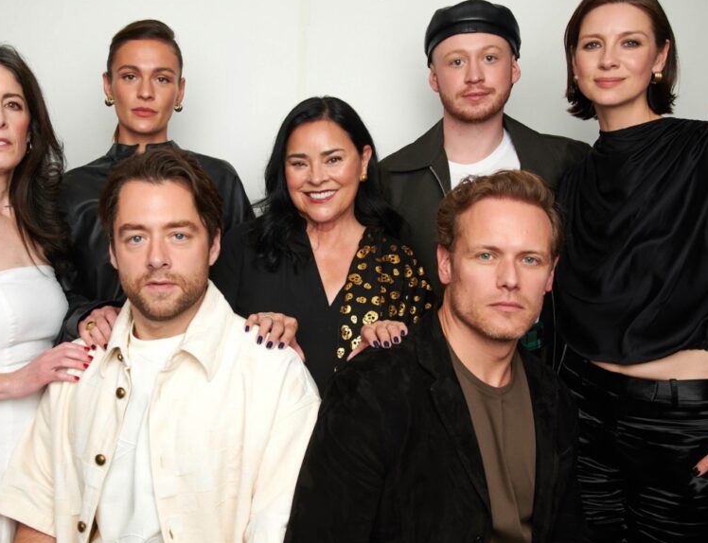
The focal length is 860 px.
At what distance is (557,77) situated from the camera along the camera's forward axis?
3912mm

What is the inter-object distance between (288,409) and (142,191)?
2.18ft

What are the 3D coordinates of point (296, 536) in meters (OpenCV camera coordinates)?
(-0.12, 0.56, 1.81)

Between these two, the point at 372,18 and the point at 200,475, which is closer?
the point at 200,475

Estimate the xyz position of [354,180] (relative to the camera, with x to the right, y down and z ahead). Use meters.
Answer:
(0.00, -0.29, 2.73)

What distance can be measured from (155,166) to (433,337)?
32.5 inches

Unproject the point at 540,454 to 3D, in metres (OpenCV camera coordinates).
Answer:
(0.44, 0.44, 2.06)

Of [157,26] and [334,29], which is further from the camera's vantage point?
[334,29]

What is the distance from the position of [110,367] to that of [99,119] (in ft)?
6.52

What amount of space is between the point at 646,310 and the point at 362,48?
6.39 feet

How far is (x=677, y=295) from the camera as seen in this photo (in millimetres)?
2486

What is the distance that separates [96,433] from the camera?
204cm

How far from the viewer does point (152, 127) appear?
2.98 m

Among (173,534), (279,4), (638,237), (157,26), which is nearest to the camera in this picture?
(173,534)

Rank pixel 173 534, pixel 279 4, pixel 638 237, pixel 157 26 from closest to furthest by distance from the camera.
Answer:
pixel 173 534 < pixel 638 237 < pixel 157 26 < pixel 279 4

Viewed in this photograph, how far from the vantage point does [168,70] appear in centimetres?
300

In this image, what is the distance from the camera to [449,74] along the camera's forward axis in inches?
122

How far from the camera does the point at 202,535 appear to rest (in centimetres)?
196

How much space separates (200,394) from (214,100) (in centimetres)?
210

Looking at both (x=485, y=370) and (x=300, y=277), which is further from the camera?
(x=300, y=277)

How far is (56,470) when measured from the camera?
2076 mm

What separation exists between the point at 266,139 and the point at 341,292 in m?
1.46

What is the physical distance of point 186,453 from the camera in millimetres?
1984
